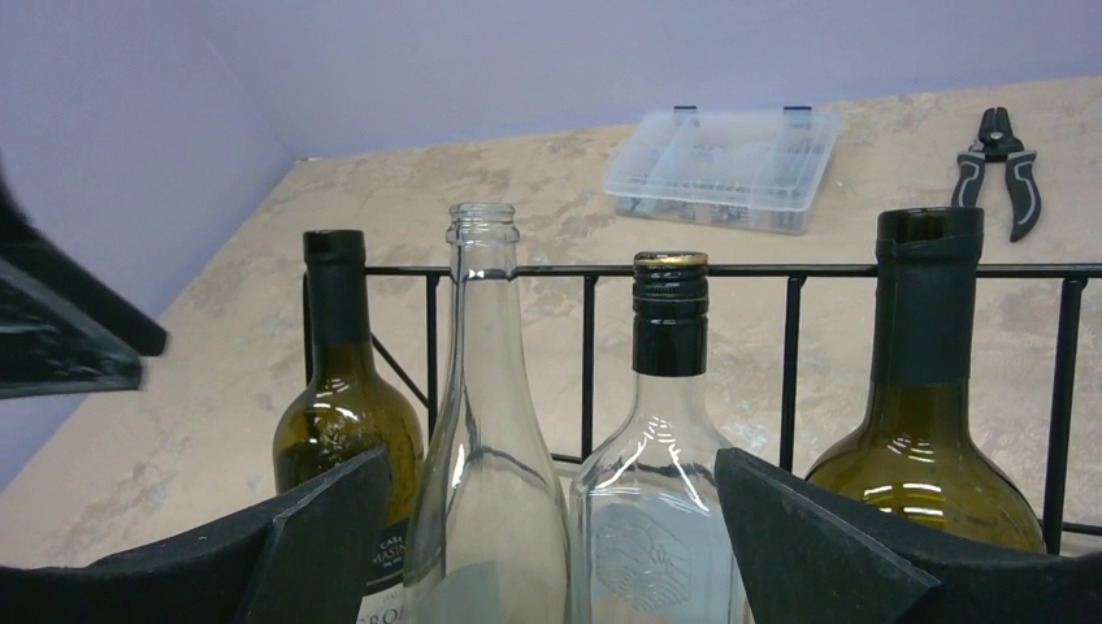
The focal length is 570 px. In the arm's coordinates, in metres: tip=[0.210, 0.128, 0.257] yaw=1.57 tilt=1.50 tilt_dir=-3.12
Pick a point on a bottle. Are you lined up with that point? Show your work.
Bottle: pixel (350, 415)
Going straight down, the gripper lands at: (627, 574)
Offset right in the picture ≈ -0.128 m
Offset up in the picture ≈ 0.086 m
Picture right, in the arm's axes = (cos(yaw), sin(yaw)) = (cos(1.57), sin(1.57)) = (0.001, 1.000)
Picture up, in the arm's axes = (-sin(yaw), cos(yaw)) = (-1.000, 0.001)
Move = offset right * picture right + offset up * picture up = -0.128 * (0.001, 1.000) + 0.086 * (-1.000, 0.001) = (-0.086, -0.128) m
New position = tip + move = (0.210, 0.128) + (-0.086, -0.128) = (0.124, 0.000) m
Length of the move = sqrt((-0.086)^2 + (-0.128)^2) = 0.154 m
Lined up (within 0.02 m)? 0.154 >= 0.02, so no
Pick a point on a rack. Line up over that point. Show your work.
Rack: pixel (1072, 273)
Going straight down, the gripper lands at: (627, 574)
Offset right in the picture ≈ 0.165 m
Offset up in the picture ≈ 0.059 m
Picture right, in the arm's axes = (cos(yaw), sin(yaw)) = (cos(1.57), sin(1.57)) = (0.001, 1.000)
Picture up, in the arm's axes = (-sin(yaw), cos(yaw)) = (-1.000, 0.001)
Move = offset right * picture right + offset up * picture up = 0.165 * (0.001, 1.000) + 0.059 * (-1.000, 0.001) = (-0.059, 0.165) m
New position = tip + move = (0.210, 0.128) + (-0.059, 0.165) = (0.151, 0.293) m
Length of the move = sqrt((-0.059)^2 + 0.165^2) = 0.175 m
Already lined up (within 0.02 m)? 0.175 >= 0.02, so no
